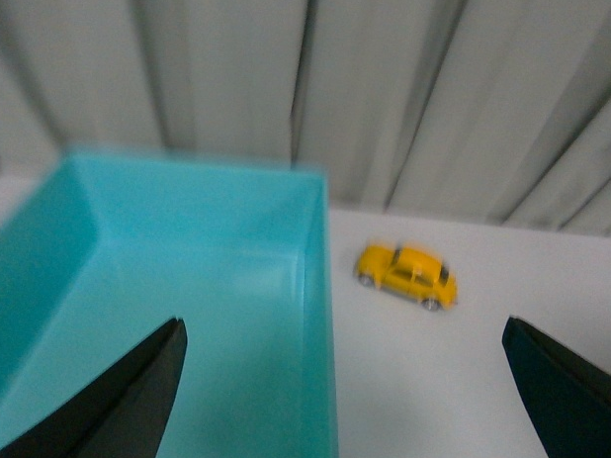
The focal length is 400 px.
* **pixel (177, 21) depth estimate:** 14.4 inches
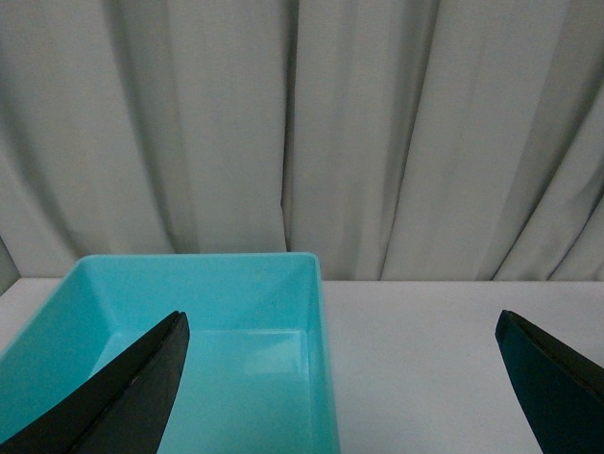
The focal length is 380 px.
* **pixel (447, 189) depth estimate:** 17.0 inches
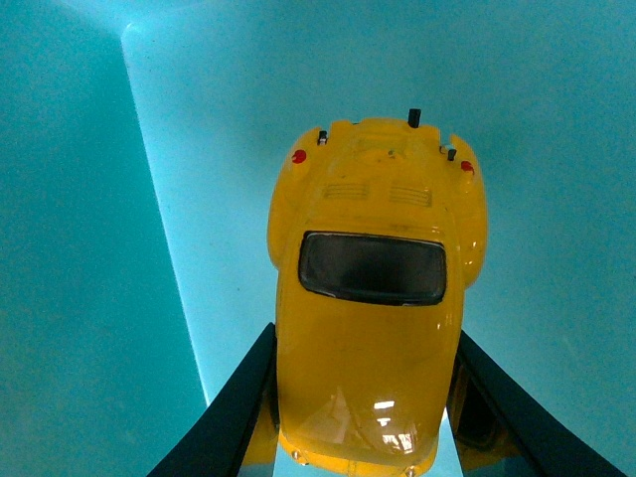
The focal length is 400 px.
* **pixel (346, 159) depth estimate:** 3.0 inches
